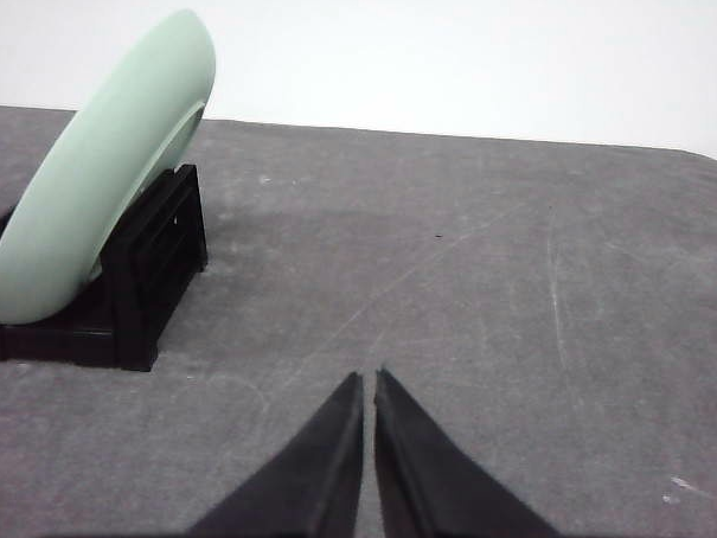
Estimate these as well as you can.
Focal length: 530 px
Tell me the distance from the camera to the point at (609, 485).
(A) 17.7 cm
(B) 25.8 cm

B

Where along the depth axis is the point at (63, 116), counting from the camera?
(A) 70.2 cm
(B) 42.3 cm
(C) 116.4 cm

A

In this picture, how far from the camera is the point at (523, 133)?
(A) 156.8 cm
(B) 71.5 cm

B

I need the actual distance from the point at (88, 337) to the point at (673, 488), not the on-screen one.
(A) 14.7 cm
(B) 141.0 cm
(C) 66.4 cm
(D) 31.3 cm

D

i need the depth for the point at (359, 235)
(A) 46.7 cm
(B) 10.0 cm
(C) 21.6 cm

A

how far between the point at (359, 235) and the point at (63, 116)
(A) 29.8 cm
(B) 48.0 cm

B

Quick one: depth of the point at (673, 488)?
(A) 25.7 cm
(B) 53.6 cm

A

